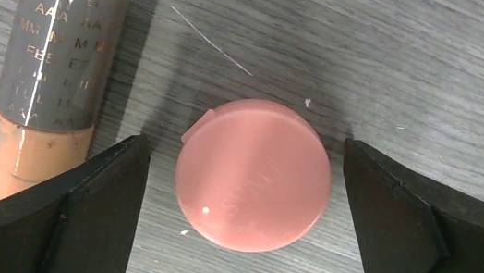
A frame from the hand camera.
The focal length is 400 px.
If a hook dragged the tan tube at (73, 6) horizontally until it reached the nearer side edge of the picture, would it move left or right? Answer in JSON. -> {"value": "left"}
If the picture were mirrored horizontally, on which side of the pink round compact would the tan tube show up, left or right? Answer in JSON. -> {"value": "right"}
